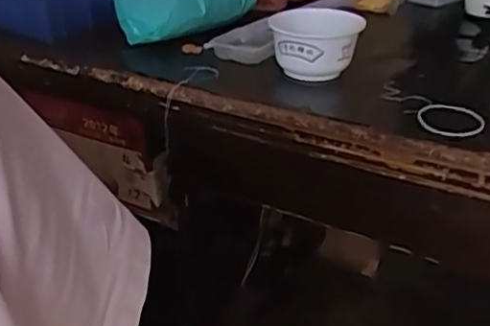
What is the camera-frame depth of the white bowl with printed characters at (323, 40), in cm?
78.6
